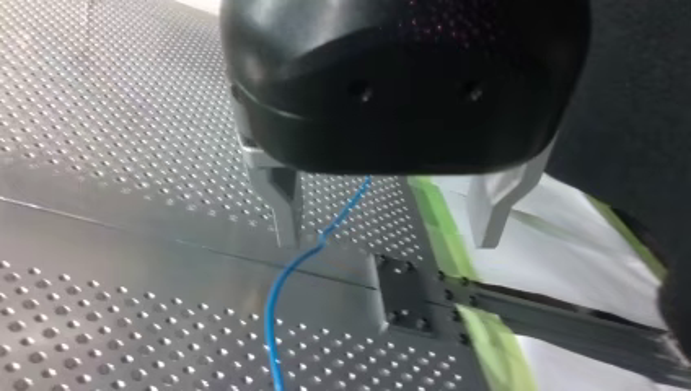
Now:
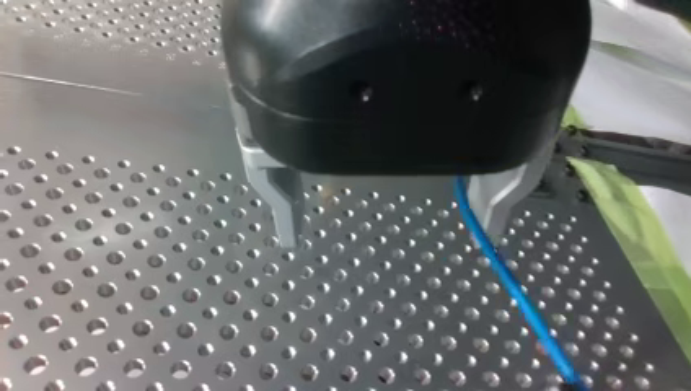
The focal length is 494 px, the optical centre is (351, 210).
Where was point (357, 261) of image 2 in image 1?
[249, 379]
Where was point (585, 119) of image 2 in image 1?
[479, 273]
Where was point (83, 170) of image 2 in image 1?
[26, 279]
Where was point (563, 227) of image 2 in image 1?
[441, 364]
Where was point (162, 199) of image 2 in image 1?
[87, 310]
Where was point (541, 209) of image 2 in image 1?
[424, 347]
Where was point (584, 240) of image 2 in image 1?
[457, 378]
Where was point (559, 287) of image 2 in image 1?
out of view
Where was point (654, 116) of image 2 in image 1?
[543, 275]
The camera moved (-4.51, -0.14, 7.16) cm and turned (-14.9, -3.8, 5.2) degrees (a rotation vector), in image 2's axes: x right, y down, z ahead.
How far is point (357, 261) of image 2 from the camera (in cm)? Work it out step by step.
Same point in image 1: (249, 379)
Lens distortion: small
Without the rotation = (249, 379) rotated by (14.9, 3.8, -5.2) degrees = (296, 250)
Disparity in x = 296 - 357 = -61 px
Pixels from centre = 296 - 351 = -55 px
Depth = (focal length * move right - pixels from centre * move ahead) / disparity = (494 * (-4.51) - (-55) * 7.16) / (-61) = (-2227.94 - (-393.8)) / (-61) = -1834.14 / (-61) = 30.1 cm
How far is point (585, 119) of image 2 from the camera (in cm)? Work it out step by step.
Same point in image 1: (479, 273)
Lens distortion: small
Without the rotation = (479, 273) rotated by (14.9, 3.8, -5.2) degrees = (515, 130)
Disparity in x = 515 - 585 = -70 px
Pixels from centre = 515 - 351 = 164 px
Depth = (focal length * move right - pixels from centre * move ahead) / disparity = (494 * (-4.51) - 164 * 7.16) / (-70) = (-2227.94 - 1174.24) / (-70) = -3402.18 / (-70) = 48.6 cm
